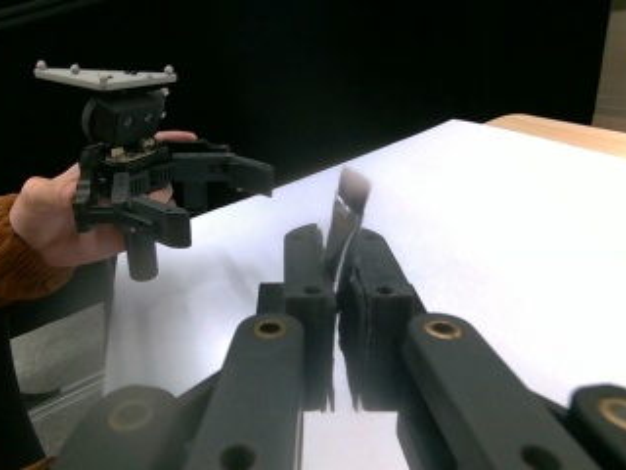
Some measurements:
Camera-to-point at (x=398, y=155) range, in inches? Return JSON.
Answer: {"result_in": 22.0}
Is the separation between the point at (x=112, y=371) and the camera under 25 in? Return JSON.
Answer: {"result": true}
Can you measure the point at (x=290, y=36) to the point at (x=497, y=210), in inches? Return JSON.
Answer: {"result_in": 29.8}
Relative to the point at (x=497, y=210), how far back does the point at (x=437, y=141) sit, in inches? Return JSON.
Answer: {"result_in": 6.8}
